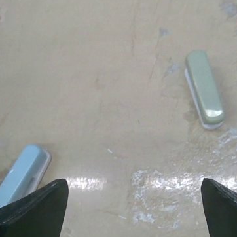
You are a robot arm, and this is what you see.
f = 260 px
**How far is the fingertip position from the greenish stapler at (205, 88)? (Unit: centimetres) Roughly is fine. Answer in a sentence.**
The straight-line distance between the gripper tips and the greenish stapler at (205, 88) is 23 cm.

